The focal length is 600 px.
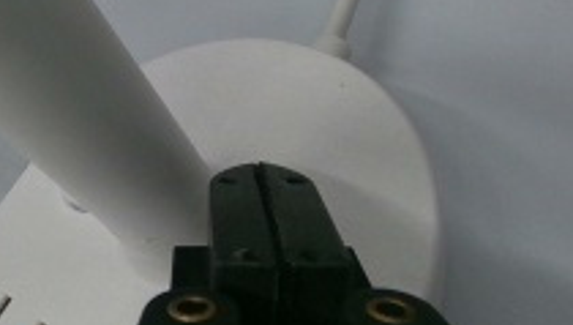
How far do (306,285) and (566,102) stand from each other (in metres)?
0.102

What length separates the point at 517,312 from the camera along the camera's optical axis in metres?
0.127

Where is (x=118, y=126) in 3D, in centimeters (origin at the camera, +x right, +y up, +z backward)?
(-2.4, 0.5, -8.2)

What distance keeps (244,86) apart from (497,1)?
0.076m

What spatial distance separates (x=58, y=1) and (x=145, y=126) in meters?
0.025

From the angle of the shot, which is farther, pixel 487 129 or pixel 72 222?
pixel 487 129

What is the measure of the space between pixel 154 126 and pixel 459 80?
9.5 cm

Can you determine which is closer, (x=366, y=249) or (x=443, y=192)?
(x=366, y=249)

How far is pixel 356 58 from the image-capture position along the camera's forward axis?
17.0 centimetres

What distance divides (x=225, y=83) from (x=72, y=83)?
0.068 metres

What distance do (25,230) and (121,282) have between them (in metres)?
0.031

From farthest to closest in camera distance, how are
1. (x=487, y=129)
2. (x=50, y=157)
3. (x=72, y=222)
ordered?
(x=487, y=129) → (x=72, y=222) → (x=50, y=157)

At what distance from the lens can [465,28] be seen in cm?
16.5

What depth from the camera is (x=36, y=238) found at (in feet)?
0.423

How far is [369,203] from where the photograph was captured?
0.378 ft

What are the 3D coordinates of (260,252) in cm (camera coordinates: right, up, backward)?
(-0.3, -1.1, -7.2)

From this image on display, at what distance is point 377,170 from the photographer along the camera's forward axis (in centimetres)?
11.9

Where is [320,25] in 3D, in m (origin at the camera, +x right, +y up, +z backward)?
(0.009, 0.040, -0.177)

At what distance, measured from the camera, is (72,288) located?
12.0 centimetres

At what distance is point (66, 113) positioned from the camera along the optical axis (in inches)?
2.92

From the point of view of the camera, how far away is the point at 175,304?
0.066 meters

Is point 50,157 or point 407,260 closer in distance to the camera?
point 50,157

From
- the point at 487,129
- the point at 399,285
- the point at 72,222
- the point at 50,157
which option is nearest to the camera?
the point at 50,157
